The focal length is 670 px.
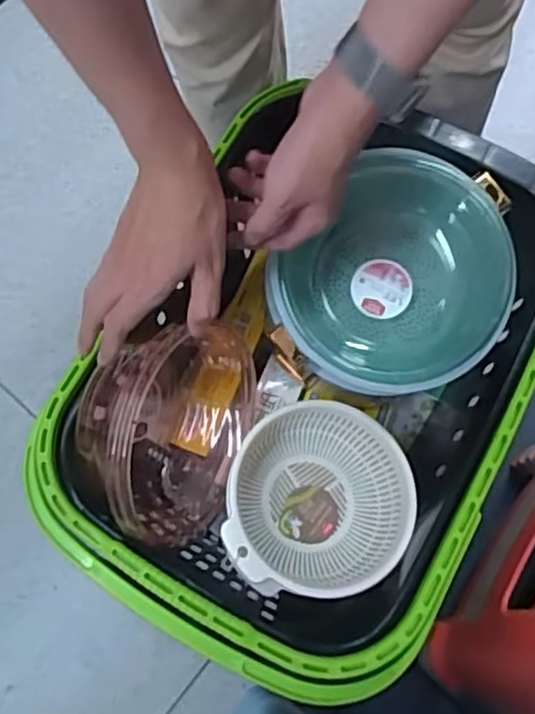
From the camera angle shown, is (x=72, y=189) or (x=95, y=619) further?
(x=72, y=189)

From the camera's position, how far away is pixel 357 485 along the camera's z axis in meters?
0.68

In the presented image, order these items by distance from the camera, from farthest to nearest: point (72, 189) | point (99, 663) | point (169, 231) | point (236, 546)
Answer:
point (72, 189)
point (99, 663)
point (236, 546)
point (169, 231)

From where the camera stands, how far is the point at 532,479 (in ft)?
2.56

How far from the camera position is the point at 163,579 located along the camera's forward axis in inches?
21.95

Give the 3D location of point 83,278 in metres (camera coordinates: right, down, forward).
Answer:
(-0.308, -0.132, 1.115)

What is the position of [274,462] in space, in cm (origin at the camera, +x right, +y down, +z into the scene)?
(0.7, 10.5, 68.6)

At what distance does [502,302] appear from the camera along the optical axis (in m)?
0.61

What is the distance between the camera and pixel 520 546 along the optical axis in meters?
0.68

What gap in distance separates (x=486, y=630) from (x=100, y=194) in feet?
2.85

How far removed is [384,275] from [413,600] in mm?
299

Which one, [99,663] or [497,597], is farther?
[99,663]

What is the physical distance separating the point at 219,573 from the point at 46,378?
0.52 metres

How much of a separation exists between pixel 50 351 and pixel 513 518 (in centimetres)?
71.0

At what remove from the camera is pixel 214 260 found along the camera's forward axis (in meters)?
0.50

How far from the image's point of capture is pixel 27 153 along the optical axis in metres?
1.14

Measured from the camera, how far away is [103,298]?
52.0 cm

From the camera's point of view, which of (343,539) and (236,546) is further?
(343,539)

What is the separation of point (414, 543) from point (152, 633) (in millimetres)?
496

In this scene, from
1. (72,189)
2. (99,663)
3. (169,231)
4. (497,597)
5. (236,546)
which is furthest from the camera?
(72,189)

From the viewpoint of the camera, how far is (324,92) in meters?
0.45

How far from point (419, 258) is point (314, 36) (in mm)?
830

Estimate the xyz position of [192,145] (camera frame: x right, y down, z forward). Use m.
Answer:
(-0.051, -0.145, 0.450)
